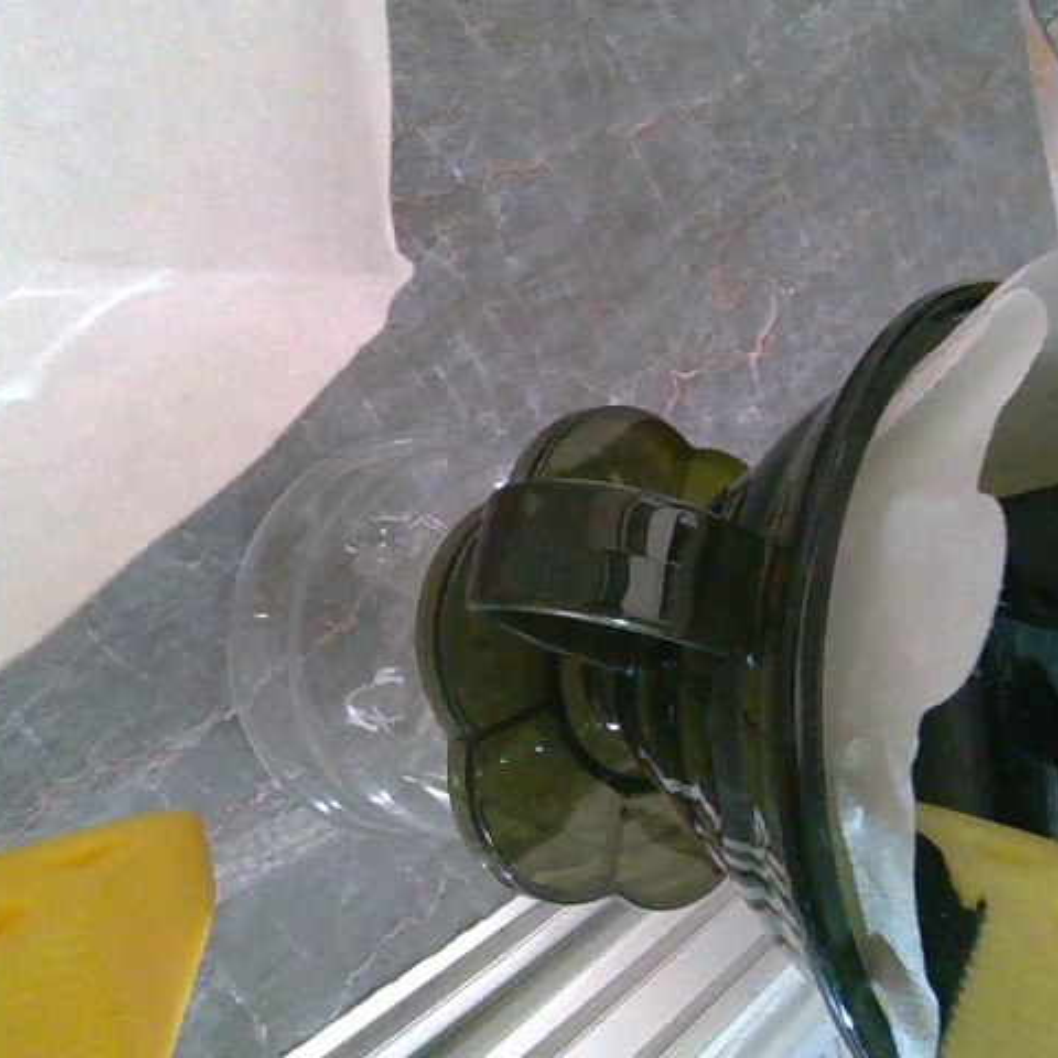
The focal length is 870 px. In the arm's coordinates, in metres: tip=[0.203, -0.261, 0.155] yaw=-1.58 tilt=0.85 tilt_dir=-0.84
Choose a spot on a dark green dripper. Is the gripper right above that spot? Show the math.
Dark green dripper: at (710, 726)
Spot straight below the gripper: (152, 719)
Gap right in the image ≈ 0.019 m
Gap up in the image ≈ 0.012 m
Image right, in the arm's axes = (cos(yaw), sin(yaw)) = (cos(-1.58), sin(-1.58)) = (-0.009, -1.000)
Image up, in the arm's axes = (-sin(yaw), cos(yaw)) = (1.000, -0.009)
Move = gap right · image right + gap up · image up = 0.019 · (-0.009, -1.000) + 0.012 · (1.000, -0.009) = (0.012, -0.019) m
New position = tip + move = (0.203, -0.261) + (0.012, -0.019) = (0.215, -0.280) m
Distance to move = √(0.012² + (-0.019)²) = 0.022 m
Lined up (within 0.02 m)? 0.022 ≥ 0.02, so no
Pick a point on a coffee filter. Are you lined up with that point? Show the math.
Coffee filter: at (944, 549)
Spot straight below the gripper: (152, 719)
Gap right in the image ≈ 0.022 m
Gap up in the image ≈ 0.031 m
Image right, in the arm's axes = (cos(yaw), sin(yaw)) = (cos(-1.58), sin(-1.58)) = (-0.009, -1.000)
Image up, in the arm's axes = (-sin(yaw), cos(yaw)) = (1.000, -0.009)
Move = gap right · image right + gap up · image up = 0.022 · (-0.009, -1.000) + 0.031 · (1.000, -0.009) = (0.031, -0.022) m
New position = tip + move = (0.203, -0.261) + (0.031, -0.022) = (0.234, -0.283) m
Distance to move = √(0.031² + (-0.022)²) = 0.038 m
Lined up (within 0.02 m)? 0.038 ≥ 0.02, so no
